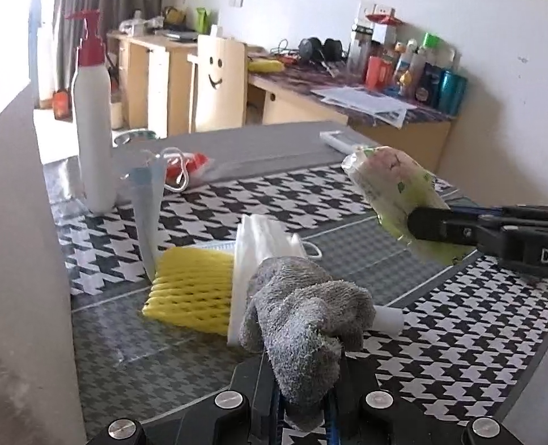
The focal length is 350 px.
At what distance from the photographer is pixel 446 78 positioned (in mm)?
996

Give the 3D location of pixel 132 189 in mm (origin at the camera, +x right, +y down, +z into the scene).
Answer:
(-100, -24, 233)

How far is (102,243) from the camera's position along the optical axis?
293mm

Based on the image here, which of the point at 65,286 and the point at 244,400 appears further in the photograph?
the point at 65,286

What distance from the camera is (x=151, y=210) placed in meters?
0.241

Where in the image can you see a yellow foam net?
(192, 290)

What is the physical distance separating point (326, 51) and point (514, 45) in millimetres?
718

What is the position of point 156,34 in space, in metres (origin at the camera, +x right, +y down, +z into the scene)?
(-0.908, -1.416, 2.256)

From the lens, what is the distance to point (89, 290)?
24.5 centimetres

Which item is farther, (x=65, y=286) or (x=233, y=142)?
(x=233, y=142)

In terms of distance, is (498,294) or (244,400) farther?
(498,294)

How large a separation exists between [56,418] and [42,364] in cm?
2.5

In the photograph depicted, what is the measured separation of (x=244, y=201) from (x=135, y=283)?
15.9cm

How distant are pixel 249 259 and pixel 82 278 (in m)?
0.145

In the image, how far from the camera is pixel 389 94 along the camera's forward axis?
105.7 centimetres

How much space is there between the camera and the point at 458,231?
0.164 metres

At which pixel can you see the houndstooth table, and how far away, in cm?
[447, 347], 23.7 cm

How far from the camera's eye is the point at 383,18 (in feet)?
3.685

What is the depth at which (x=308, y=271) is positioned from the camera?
11.1 centimetres
